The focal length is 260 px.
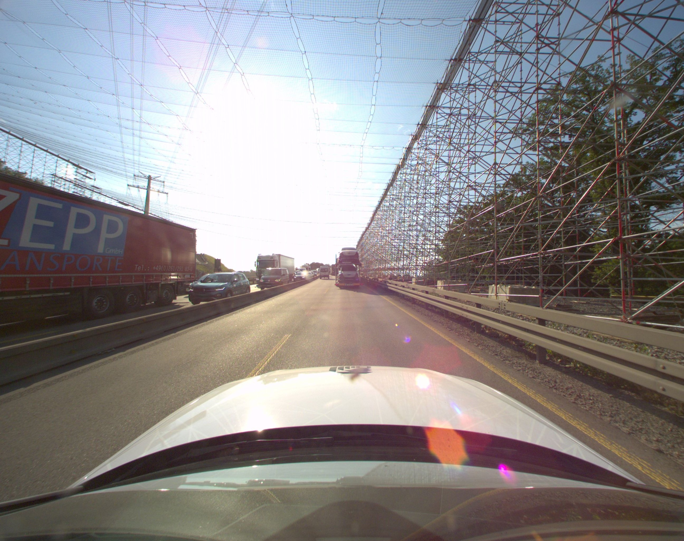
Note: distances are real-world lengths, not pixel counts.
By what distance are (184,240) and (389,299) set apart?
11.3 meters

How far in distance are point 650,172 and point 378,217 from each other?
176 ft

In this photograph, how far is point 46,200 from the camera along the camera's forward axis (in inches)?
284

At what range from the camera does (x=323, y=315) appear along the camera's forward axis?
9030 millimetres

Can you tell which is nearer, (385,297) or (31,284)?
(31,284)

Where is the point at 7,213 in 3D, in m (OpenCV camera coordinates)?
(-8.43, -1.37, 6.37)

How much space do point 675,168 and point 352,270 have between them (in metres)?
18.5

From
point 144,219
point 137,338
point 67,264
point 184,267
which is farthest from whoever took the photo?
point 184,267

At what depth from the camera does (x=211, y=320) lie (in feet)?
27.4

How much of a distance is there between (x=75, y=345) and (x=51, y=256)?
191 inches

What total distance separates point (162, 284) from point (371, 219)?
63.6 metres

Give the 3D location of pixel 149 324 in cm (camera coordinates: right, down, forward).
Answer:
(-479, 132, 622)

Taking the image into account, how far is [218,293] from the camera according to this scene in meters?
11.8

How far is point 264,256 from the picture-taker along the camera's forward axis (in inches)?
1264

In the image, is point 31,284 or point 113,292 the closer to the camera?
point 31,284

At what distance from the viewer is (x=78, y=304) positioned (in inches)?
308

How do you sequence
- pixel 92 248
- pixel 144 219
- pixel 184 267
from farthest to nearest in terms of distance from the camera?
pixel 184 267 > pixel 144 219 > pixel 92 248

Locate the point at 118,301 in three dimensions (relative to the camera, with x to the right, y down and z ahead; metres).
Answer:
(-8.65, 1.21, 9.71)

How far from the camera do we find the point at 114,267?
9323 mm

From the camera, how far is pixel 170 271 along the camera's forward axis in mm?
12391

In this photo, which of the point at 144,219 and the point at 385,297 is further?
the point at 385,297

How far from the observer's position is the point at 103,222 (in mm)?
8935

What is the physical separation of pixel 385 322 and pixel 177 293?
1117 cm
